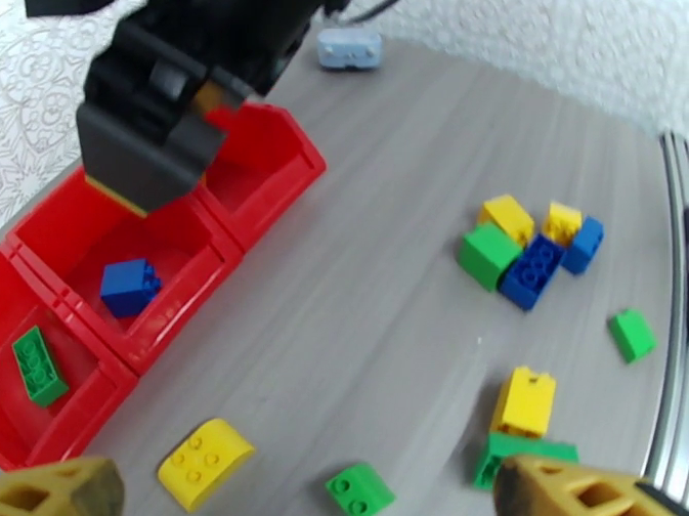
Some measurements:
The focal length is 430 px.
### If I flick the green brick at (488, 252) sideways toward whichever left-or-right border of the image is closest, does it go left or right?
Right

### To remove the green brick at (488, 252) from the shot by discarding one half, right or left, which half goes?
Right

